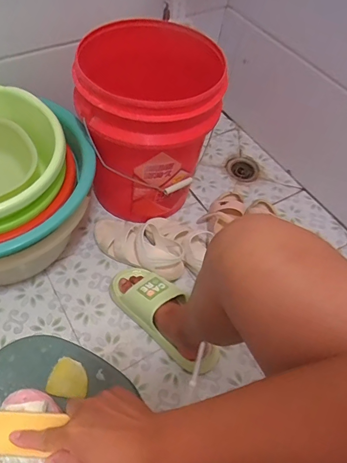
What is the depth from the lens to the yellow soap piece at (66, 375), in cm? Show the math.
Opposite edges: (47, 381), (88, 381)
Real size across the view ~ 5.1 cm
Size in pixels = 88 - 47 = 41 px
Focal length ~ 370 px
Depth = focal length * real size / size in pixels = 370 * 5.1 / 41 = 46.0 cm
